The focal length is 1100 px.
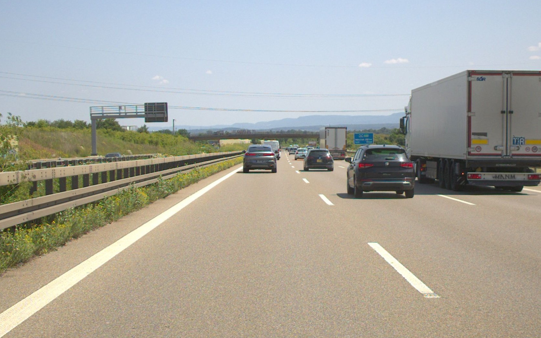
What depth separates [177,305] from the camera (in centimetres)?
1068

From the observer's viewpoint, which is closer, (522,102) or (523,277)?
(523,277)

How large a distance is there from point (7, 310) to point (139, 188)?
16.2 m

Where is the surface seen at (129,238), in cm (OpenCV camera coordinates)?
(-235, 115, 1838)

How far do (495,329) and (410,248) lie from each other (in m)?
7.30

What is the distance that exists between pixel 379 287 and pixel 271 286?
46.9 inches

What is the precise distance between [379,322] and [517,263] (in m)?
5.46

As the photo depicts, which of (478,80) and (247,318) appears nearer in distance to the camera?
(247,318)

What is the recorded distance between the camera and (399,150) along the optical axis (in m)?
31.2

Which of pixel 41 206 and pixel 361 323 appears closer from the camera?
pixel 361 323

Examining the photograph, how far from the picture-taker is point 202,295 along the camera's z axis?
1142cm

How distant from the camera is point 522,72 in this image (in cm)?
3429

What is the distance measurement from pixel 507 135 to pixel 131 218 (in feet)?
50.3

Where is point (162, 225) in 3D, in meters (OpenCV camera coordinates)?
(-2.07, 1.08, 21.19)

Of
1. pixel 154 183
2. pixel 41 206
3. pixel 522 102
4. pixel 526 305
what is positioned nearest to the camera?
pixel 526 305

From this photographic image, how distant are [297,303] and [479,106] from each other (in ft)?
82.6

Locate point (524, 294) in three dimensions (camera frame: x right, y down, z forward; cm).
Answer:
(264, 130, 1145)

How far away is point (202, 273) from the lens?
534 inches

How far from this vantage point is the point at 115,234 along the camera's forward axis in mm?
19255

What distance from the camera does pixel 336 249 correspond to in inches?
649

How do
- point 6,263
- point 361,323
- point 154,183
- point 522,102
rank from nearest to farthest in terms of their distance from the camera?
point 361,323
point 6,263
point 154,183
point 522,102

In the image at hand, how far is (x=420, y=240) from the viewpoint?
17.9 m

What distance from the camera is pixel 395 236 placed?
62.2 ft
